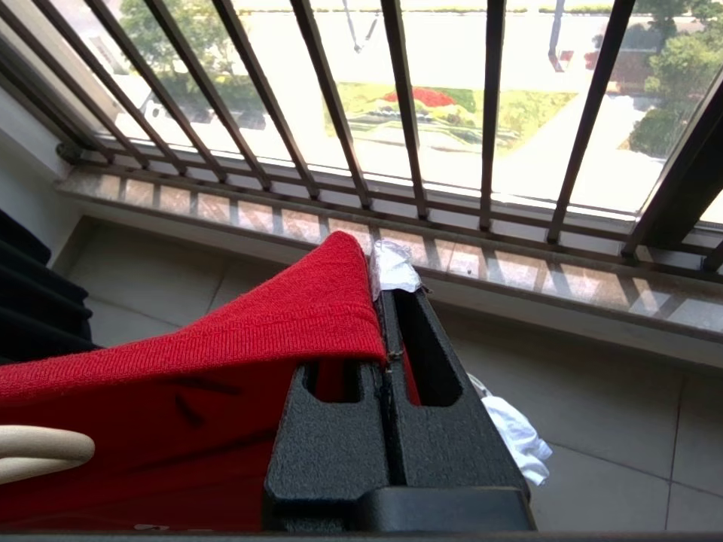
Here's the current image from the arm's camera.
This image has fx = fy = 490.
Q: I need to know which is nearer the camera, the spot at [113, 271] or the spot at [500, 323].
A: The spot at [500, 323].
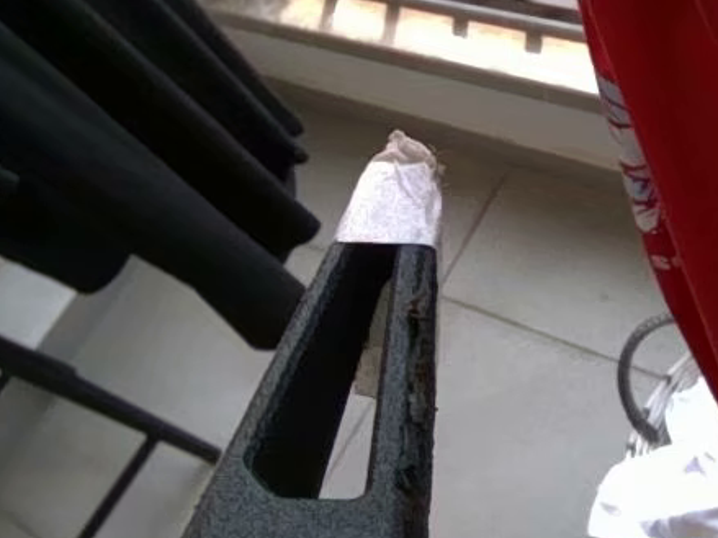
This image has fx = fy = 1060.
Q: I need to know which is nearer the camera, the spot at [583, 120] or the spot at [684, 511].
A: The spot at [684, 511].
